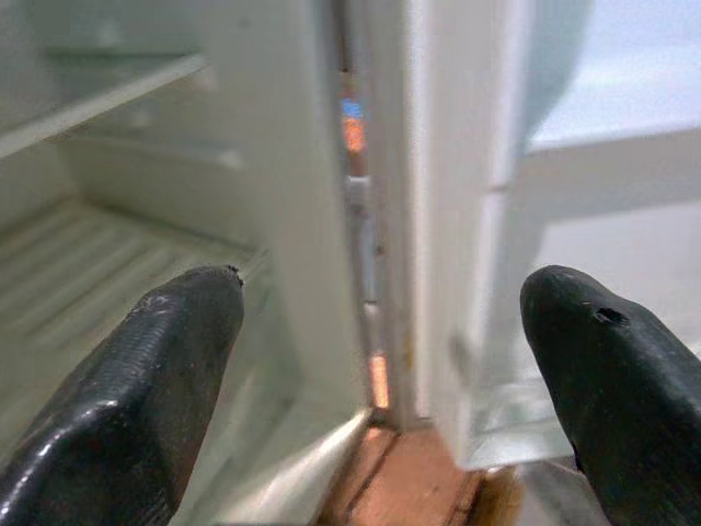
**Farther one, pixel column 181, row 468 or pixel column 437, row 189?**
pixel column 437, row 189

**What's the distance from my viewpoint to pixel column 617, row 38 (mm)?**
about 258 mm

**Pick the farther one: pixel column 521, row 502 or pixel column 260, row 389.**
pixel column 521, row 502

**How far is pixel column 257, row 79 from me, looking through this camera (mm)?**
about 310 mm

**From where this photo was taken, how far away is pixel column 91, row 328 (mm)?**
about 328 mm

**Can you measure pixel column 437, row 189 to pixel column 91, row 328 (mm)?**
about 273 mm

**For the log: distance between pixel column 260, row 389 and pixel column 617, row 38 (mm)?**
about 452 mm

